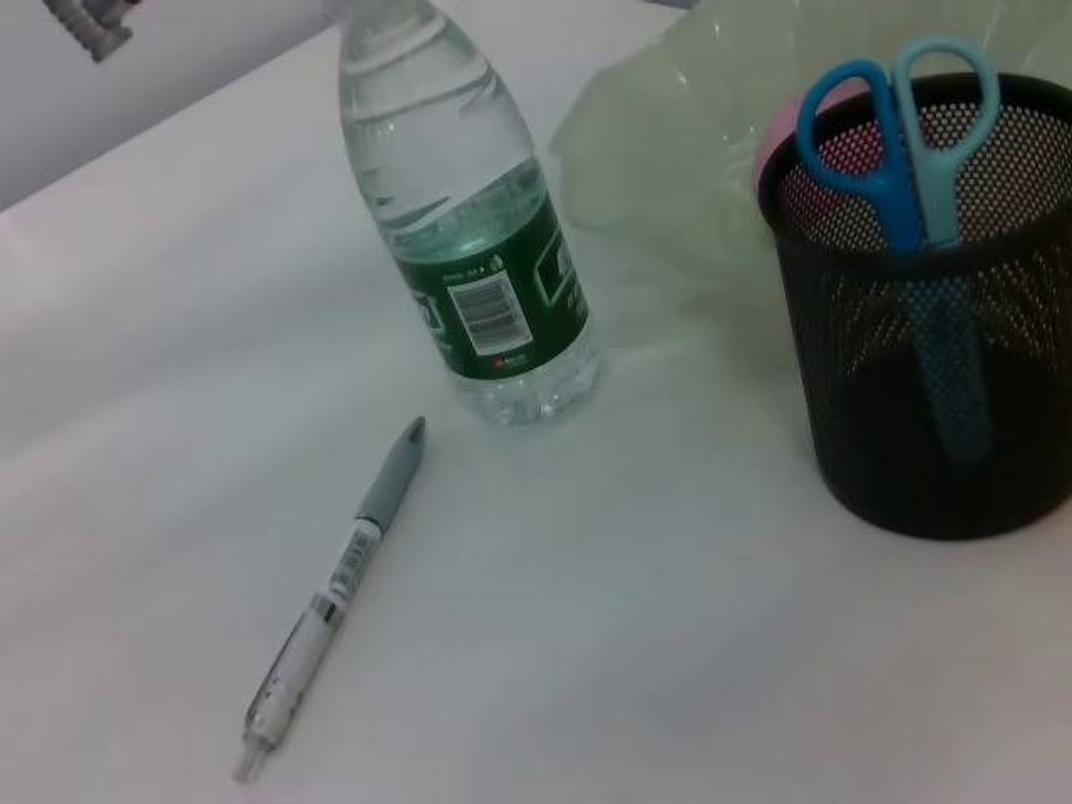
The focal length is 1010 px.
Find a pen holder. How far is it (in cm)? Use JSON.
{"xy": [880, 389], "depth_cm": 26.8}
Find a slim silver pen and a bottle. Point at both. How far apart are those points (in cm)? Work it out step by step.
Slim silver pen: at (285, 685), depth ≈ 31.9 cm
Bottle: at (448, 175), depth ≈ 31.6 cm
Offset across the image ≈ 16.7 cm
Depth offset = 31.9 − 31.6 = 0.3 cm
Distance = √(offset across the image² + depth offset²) = √(16.7² + 0.3²) = 16.7 cm
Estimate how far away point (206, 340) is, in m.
0.510
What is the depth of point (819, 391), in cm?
28.9
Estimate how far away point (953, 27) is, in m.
0.436
